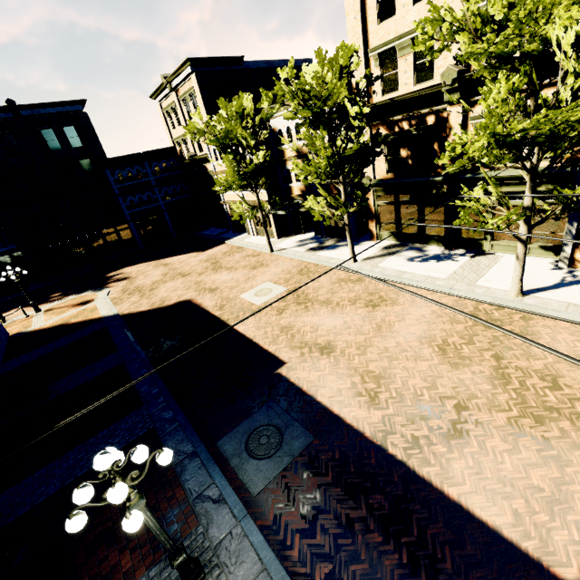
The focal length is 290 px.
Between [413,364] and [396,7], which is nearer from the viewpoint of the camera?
[413,364]

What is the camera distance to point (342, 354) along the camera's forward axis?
10547 mm

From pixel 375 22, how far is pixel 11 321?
29.5m

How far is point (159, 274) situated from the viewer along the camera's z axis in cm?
2400

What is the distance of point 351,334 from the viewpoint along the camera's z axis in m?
11.5

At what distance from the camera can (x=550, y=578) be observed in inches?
186

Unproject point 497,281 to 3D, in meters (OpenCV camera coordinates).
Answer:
(8.89, -0.37, 12.39)

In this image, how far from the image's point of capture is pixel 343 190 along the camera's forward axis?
1573 centimetres

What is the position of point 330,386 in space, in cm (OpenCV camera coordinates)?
(130, 310, 933)

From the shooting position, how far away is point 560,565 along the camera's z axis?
4840 mm

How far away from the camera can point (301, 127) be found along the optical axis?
1466 cm

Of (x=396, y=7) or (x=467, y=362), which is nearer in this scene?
(x=467, y=362)

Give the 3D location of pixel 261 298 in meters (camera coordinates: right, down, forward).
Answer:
(-1.57, 0.47, 15.98)

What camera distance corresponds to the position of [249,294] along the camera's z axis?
16.7 m

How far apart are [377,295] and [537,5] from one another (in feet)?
32.4

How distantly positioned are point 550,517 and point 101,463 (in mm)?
7787

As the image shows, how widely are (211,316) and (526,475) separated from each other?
13.2 meters

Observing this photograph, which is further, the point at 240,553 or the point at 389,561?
the point at 240,553

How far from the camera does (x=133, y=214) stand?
3284 centimetres

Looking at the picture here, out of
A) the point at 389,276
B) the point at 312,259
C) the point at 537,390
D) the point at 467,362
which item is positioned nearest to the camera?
the point at 537,390

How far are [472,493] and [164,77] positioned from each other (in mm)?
36434

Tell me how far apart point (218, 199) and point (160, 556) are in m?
30.5

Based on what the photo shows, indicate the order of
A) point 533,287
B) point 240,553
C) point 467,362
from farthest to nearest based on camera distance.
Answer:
point 533,287 > point 467,362 > point 240,553
